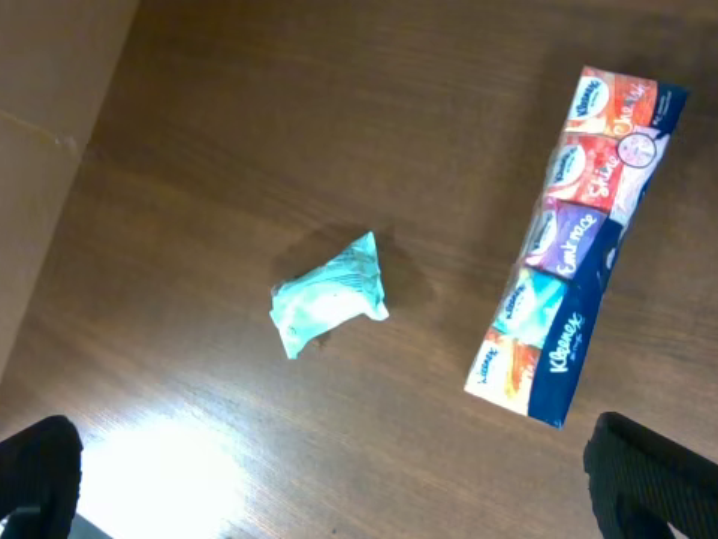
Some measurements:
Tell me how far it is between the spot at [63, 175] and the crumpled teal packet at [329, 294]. 39.6 centimeters
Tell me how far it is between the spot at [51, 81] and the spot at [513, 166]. 50.7 centimeters
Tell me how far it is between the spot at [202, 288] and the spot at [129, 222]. 13.2 centimeters
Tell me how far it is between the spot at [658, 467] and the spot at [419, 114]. 43.6 centimeters
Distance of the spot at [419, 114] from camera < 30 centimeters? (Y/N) N
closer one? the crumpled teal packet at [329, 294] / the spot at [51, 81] The crumpled teal packet at [329, 294]
